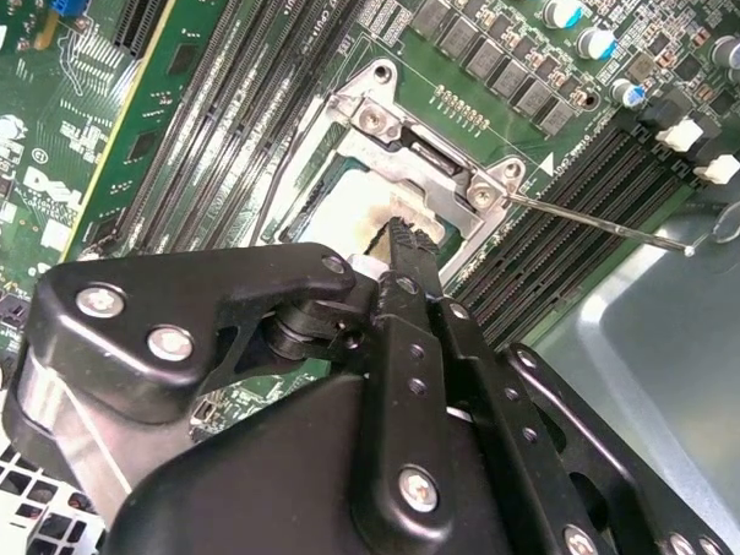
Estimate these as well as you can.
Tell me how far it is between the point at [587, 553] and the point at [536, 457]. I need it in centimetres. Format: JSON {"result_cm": 1.6}
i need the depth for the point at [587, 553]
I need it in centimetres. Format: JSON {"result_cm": 6.5}
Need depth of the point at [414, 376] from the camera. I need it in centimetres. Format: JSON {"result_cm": 8.5}
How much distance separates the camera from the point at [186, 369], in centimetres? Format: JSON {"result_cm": 6.7}
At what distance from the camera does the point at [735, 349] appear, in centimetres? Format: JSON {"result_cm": 14.3}
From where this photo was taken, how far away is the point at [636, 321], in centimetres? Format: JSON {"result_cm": 17.9}
